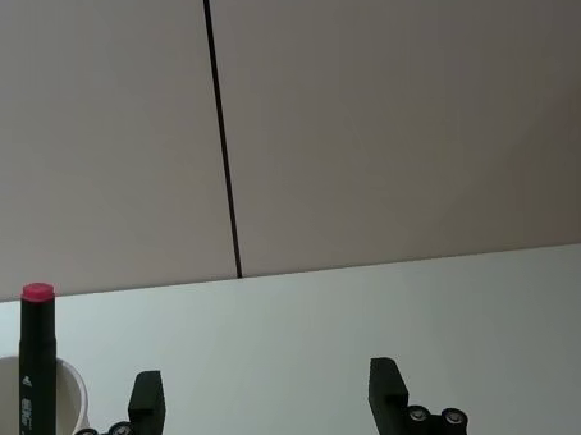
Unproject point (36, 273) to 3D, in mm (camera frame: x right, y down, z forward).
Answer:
(-234, 51, 447)

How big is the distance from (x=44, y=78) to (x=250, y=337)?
257 mm

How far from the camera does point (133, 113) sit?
0.384 metres

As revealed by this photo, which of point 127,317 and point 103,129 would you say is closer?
point 103,129

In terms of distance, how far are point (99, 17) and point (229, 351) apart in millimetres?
269

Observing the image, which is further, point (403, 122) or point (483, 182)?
point (483, 182)

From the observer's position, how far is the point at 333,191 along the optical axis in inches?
17.29

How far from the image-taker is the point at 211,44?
1.205ft

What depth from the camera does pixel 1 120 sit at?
374mm

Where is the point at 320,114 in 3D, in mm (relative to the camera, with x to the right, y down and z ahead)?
(23, -81, 402)

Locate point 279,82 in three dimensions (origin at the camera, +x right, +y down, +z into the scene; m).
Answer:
(-0.009, -0.102, 0.386)

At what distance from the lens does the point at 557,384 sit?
1.232 ft

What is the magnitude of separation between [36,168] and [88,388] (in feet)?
0.594

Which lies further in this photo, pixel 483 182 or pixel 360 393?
pixel 483 182

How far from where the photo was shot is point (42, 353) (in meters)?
0.222

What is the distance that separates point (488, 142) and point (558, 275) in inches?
5.83

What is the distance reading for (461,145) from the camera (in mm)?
429

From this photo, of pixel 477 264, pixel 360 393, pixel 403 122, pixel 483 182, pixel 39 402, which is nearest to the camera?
pixel 39 402

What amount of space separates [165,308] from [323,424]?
0.178 m

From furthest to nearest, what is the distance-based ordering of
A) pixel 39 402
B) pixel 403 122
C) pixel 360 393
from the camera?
pixel 403 122
pixel 360 393
pixel 39 402

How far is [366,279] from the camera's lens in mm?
473

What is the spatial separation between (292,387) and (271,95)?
0.728ft

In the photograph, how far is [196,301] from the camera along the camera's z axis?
454 millimetres
